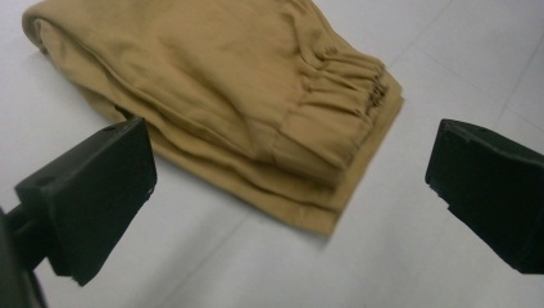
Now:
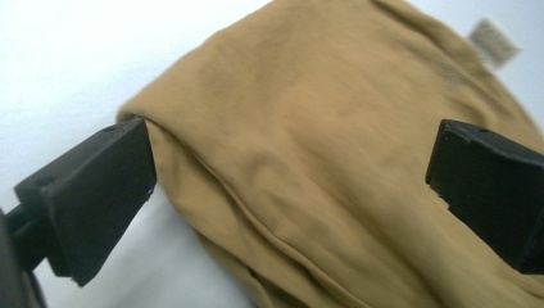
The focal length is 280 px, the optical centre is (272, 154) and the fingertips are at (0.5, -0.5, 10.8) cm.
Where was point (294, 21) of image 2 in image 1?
out of view
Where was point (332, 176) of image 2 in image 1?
[180, 56]
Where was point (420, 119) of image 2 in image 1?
[255, 27]
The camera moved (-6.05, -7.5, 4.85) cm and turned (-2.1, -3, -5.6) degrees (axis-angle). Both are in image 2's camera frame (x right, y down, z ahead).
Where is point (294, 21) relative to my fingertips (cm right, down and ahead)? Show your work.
Same point in image 1: out of view, so can't triangulate
Depth ≈ 16.1 cm
Right of the camera = (x - centre x) · depth / focal length = (294 - 272) · 16.1 / 280 = 1.3 cm
Down from the camera = (y - centre y) · depth / focal length = (21 - 154) · 16.1 / 280 = -7.6 cm
From the fingertips = (right, down, depth) - fingertips = (1.3, -7.6, 16.1) - (0.5, -0.5, 10.8) = (0.8, -7.1, 5.3) cm
If I closed now, would that point be between the fingertips? no
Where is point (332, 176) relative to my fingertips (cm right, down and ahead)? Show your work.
Same point in image 1: (180, 56)
Lens distortion: small
Corrected for the turn = (180, 56) rotated by (2.1, 3, 5.6) degrees = (205, 38)
Parallax in y = 38 - 176 = -138 px
Pixels from centre = 38 - 154 = -116 px
Depth = (focal length · move down - pixels from centre · move ahead) / parallax = (280 · (-7.5) - (-116) · 4.85) / (-138) = (-2100 - (-562.6)) / (-138) = -1537.4 / (-138) = 11.1 cm
Right of the camera = (x - centre x) · depth / focal length = (332 - 272) · 11.1 / 280 = 2.4 cm
Down from the camera = (y - centre y) · depth / focal length = (176 - 154) · 11.1 / 280 = 0.9 cm
From the fingertips = (right, down, depth) - fingertips = (2.4, 0.9, 11.1) - (0.5, -0.5, 10.8) = (1.9, 1.4, 0.3) cm
If I closed now, would that point be between the fingertips? maybe
